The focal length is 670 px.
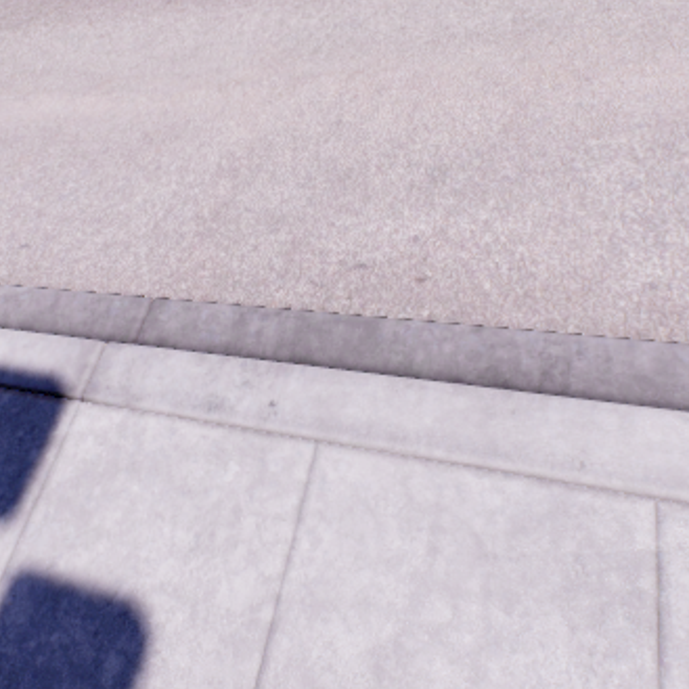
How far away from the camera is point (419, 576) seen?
8.44 feet

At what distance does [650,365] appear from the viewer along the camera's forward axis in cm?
294

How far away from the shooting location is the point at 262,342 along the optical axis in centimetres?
343

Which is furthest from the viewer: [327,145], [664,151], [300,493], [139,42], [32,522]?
[139,42]

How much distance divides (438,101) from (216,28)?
84.2 inches

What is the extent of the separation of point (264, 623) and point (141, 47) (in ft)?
14.9

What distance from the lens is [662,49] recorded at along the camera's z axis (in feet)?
12.5

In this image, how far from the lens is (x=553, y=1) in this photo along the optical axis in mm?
4232

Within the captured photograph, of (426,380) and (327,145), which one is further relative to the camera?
(327,145)

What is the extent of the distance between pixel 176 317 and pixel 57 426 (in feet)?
2.73

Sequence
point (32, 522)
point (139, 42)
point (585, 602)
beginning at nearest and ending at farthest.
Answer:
point (585, 602)
point (32, 522)
point (139, 42)

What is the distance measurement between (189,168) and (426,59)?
67.7 inches

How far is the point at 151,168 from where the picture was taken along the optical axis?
14.4ft

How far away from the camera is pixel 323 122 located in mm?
4202

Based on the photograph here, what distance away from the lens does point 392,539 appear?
265 centimetres

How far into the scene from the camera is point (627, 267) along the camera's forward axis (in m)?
3.25

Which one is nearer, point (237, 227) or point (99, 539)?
point (99, 539)

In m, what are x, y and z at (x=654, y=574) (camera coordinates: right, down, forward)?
(1.00, 0.73, 2.42)

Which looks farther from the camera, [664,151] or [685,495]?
[664,151]

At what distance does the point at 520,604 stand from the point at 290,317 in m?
1.66

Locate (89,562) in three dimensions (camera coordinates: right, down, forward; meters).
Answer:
(-1.09, 0.90, 2.88)

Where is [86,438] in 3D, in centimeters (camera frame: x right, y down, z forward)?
(-123, 43, 316)

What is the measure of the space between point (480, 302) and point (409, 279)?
0.38 m
